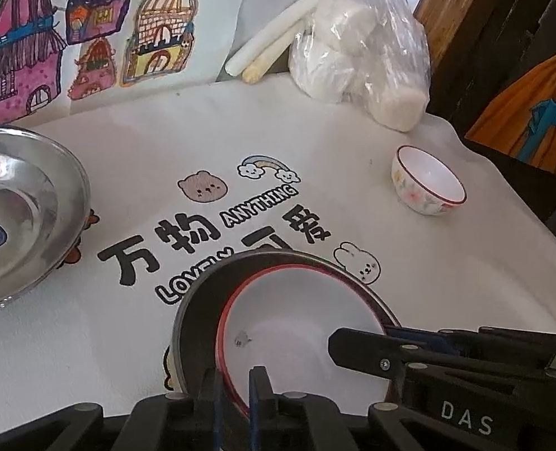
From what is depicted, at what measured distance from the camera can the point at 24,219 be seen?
22.4 cm

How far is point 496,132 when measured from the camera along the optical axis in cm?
97.7

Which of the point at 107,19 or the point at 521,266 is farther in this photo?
the point at 521,266

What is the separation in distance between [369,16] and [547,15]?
2.057 ft

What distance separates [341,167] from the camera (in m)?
0.427

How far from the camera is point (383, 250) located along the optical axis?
353mm

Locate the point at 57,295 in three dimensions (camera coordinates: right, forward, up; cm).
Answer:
(-12.4, 21.0, -3.7)

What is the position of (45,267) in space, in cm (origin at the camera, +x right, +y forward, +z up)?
(-11.6, 18.5, -1.9)

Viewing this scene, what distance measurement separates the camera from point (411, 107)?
51.8 cm

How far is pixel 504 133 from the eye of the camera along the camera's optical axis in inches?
38.79

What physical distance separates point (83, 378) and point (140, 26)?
302 mm

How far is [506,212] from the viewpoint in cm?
53.3

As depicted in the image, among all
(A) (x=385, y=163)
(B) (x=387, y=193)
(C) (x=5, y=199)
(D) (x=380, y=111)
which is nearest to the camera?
(C) (x=5, y=199)

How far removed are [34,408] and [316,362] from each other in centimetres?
14.2

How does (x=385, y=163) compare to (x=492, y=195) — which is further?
(x=492, y=195)

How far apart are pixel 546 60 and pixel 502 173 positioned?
15.43 inches

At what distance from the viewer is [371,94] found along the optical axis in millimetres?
529

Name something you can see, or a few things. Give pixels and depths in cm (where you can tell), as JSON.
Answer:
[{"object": "cloth", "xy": [8, 368], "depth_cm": 16.8}, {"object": "steel bowl", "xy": [198, 329], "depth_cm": 17.1}, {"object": "small bowl", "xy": [427, 178]}, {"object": "bag", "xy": [360, 50], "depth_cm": 48.0}]
